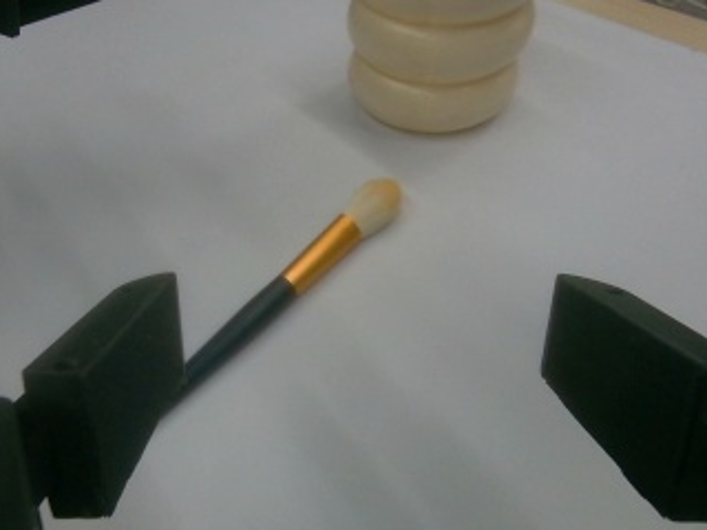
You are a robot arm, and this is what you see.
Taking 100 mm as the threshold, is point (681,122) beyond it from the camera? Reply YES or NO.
YES

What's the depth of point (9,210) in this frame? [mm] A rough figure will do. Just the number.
257

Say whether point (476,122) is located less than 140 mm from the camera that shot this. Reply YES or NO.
NO

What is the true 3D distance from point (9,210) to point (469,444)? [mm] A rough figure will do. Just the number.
268

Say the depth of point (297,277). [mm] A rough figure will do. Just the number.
214

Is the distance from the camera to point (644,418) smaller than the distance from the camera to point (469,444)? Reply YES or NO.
YES

